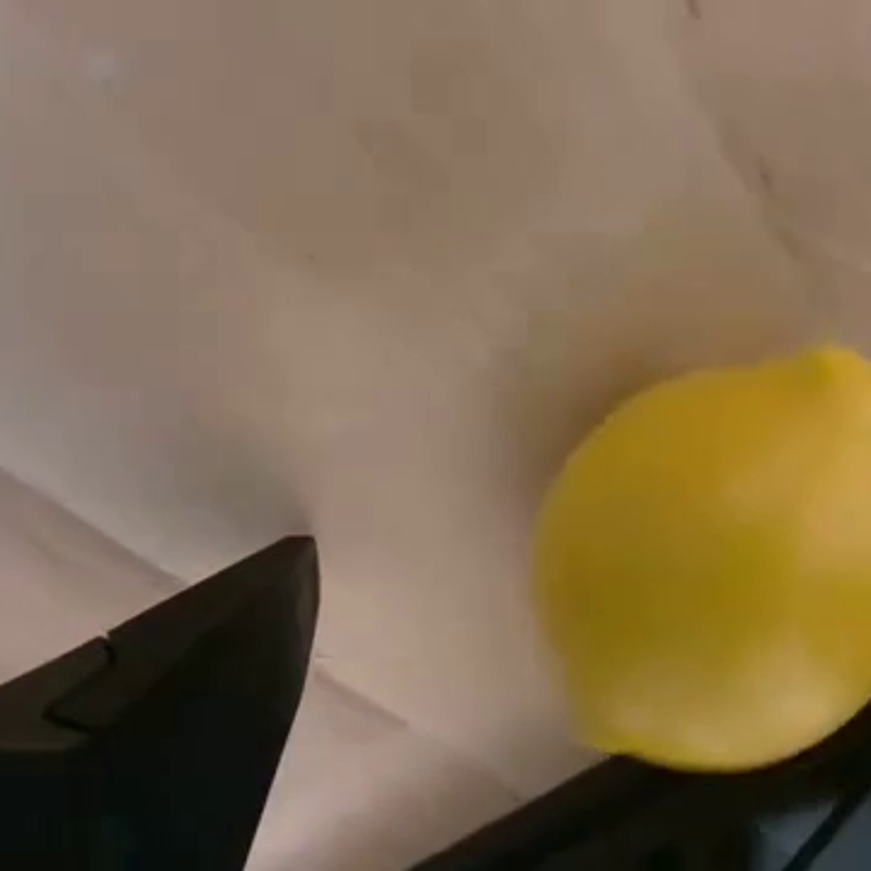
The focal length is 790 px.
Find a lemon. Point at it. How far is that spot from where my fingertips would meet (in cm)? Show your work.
Where the fingertips would meet: pixel (597, 574), depth: about 10.9 cm
Lemon: pixel (729, 572), depth: about 8.5 cm
Forward = object depth - fingertip depth = 8.5 - 10.9 = -2.4 cm
Right of the fingertips: about 1.2 cm
Down from the fingertips: about -0.4 cm
Straight-line distance = sqrt(forward^2 + right^2 + down^2) = sqrt((-2.4)^2 + 1.2^2 + (-0.4)^2) = 2.7 cm
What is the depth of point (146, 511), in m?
0.113
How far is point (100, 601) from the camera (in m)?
0.122
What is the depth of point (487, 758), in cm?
16.1
